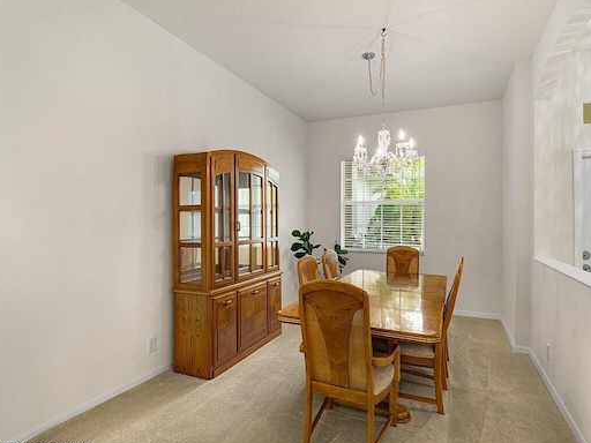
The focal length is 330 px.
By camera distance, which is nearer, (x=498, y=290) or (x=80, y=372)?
(x=80, y=372)

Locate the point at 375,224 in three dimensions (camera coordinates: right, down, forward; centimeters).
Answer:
(129, 5, 530)

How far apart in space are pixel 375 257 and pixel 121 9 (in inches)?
168

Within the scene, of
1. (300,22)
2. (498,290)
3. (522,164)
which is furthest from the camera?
(498,290)

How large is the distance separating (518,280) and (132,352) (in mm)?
3741

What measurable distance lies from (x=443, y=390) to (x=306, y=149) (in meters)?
4.13

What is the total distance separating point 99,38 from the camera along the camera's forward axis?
247cm

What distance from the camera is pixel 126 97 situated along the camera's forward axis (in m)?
2.66

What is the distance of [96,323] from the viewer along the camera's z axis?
2.45 m

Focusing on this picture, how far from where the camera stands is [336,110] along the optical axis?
505 cm

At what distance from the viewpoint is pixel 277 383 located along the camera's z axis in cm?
276

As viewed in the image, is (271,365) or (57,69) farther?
(271,365)

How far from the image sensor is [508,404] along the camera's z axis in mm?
2363

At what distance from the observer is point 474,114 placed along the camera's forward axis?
466 cm

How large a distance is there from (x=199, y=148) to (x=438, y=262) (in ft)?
11.9

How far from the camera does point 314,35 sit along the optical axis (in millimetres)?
2959

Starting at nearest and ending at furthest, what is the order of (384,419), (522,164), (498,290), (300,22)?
(384,419)
(300,22)
(522,164)
(498,290)

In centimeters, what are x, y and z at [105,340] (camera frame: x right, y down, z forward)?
(-139, 88, 251)

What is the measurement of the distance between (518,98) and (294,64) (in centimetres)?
238

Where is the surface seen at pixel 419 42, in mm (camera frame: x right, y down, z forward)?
(1147, -1650, 3049)

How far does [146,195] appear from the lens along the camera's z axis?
2.83 meters

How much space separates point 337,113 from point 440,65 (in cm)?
192

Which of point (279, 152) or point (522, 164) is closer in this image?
point (522, 164)
